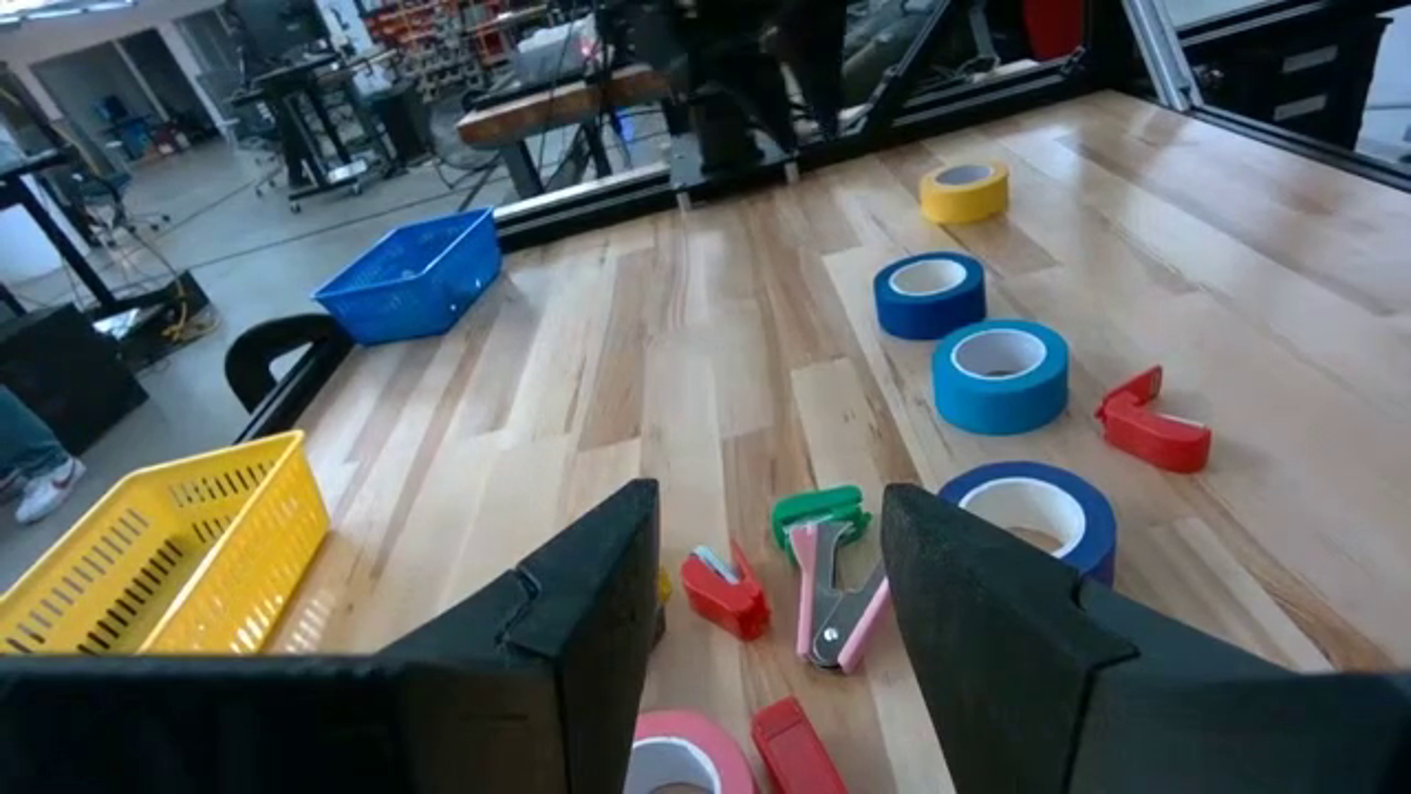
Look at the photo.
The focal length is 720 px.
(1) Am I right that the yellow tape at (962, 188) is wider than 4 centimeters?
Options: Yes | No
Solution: Yes
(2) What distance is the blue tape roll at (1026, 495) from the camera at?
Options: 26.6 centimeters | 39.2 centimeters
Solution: 26.6 centimeters
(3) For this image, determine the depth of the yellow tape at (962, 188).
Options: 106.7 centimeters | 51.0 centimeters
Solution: 51.0 centimeters
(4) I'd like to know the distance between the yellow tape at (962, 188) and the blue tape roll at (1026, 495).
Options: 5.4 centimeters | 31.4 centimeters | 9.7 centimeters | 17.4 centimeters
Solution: 31.4 centimeters
